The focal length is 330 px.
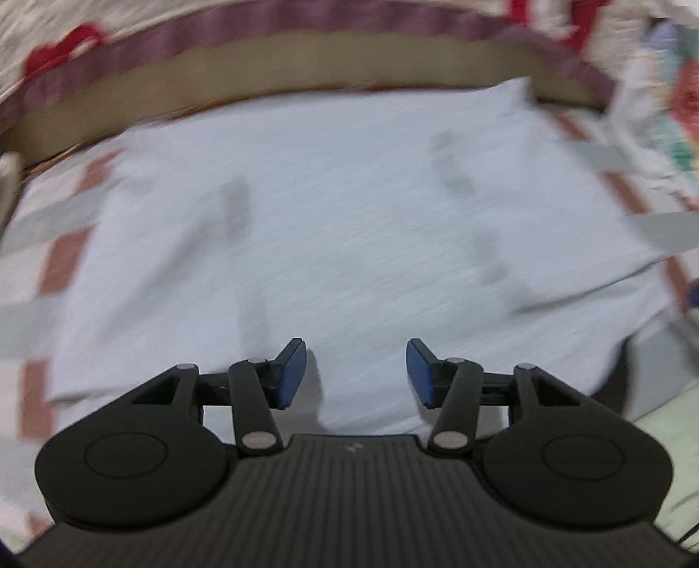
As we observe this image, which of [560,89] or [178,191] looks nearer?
[178,191]

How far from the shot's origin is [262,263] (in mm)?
221

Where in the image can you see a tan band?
[332,65]

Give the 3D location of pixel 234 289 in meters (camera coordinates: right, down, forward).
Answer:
(-0.078, 0.011, 0.208)

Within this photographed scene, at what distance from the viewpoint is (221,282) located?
0.688 ft

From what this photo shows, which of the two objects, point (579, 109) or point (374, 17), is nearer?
point (374, 17)

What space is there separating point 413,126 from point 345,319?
0.240 m

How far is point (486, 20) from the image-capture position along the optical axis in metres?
0.285

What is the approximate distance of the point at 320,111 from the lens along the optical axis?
341 millimetres

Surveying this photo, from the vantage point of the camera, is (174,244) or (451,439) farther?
(174,244)

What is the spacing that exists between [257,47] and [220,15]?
0.061m

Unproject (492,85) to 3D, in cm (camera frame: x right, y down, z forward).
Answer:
(19.8, -26.5, 38.1)

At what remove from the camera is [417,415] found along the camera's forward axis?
0.171 metres

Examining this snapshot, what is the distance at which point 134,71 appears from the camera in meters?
0.267

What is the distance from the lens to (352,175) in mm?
279

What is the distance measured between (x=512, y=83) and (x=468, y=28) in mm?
88

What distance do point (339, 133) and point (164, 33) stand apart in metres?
0.237

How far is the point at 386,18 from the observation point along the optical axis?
0.933 ft
